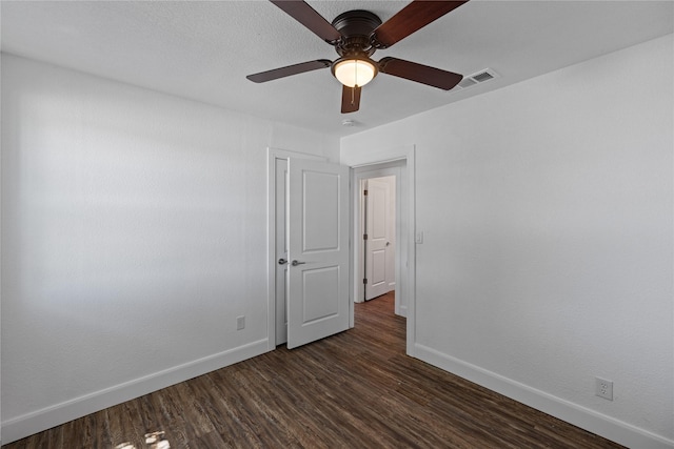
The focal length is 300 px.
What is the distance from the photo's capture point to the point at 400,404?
7.36ft

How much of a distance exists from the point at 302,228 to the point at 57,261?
6.43 feet

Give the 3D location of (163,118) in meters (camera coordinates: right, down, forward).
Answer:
(-1.45, -0.89, 2.48)

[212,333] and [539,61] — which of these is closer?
[539,61]

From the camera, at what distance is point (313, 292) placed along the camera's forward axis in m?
3.33

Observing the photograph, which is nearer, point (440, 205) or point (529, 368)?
point (529, 368)

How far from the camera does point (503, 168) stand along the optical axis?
2.36m

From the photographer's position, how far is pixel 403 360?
2.93 meters

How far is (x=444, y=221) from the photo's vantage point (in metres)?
2.74

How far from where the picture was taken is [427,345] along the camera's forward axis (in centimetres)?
288

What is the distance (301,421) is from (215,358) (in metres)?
1.13

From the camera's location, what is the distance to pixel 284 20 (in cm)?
153

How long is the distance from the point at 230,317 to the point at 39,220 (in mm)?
1594

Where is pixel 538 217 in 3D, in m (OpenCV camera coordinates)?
(1.49, -0.05, 2.18)

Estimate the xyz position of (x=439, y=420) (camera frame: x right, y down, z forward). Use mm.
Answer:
(717, 1368, 2068)

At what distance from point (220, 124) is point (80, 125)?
1.03 metres

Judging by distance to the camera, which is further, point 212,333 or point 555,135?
point 212,333

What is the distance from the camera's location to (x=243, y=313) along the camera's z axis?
295 centimetres

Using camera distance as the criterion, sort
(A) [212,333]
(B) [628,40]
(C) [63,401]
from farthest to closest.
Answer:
(A) [212,333] > (C) [63,401] > (B) [628,40]

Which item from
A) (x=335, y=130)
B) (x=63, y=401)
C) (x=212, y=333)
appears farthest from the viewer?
(x=335, y=130)

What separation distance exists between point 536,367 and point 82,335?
130 inches

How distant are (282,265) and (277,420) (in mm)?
1517

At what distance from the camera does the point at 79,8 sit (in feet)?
4.81
